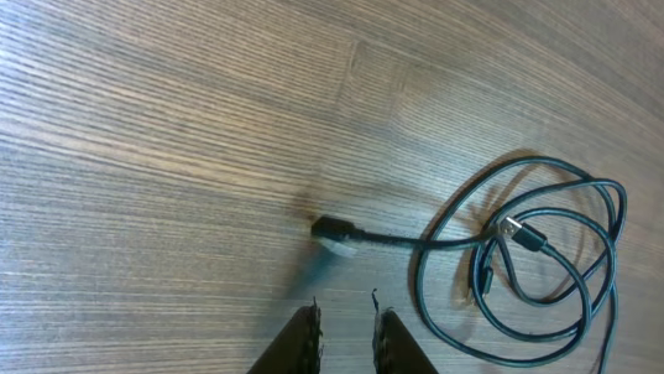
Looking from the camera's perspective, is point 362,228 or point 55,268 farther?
point 362,228

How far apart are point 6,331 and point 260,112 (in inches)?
6.08

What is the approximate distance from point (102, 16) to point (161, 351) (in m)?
0.167

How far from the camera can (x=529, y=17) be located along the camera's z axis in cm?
27.2

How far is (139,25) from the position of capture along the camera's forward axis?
18.3 centimetres

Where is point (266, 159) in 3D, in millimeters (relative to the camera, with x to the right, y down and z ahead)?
(-35, -15, 219)

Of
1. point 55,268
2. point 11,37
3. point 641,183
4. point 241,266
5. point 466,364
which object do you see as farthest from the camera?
point 641,183

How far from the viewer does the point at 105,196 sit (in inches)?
7.58

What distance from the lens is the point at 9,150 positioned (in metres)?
0.175

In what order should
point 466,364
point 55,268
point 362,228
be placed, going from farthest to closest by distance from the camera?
1. point 466,364
2. point 362,228
3. point 55,268

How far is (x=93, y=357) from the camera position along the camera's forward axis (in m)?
0.206

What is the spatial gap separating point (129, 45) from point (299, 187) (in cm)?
10.8

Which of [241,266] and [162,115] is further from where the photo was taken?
[241,266]

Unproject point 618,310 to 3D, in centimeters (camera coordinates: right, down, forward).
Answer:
(30.1, 12.9, 40.2)

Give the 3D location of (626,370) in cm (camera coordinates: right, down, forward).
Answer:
(33.6, 21.0, 43.6)

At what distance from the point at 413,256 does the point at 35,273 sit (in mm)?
210

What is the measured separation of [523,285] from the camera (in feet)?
1.083

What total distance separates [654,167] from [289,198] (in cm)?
36.9

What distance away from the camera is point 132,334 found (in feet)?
0.693

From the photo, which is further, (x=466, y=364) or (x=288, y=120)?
(x=466, y=364)

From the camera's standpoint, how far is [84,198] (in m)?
0.189

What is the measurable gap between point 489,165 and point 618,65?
15.7cm

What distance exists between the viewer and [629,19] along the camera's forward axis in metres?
0.314
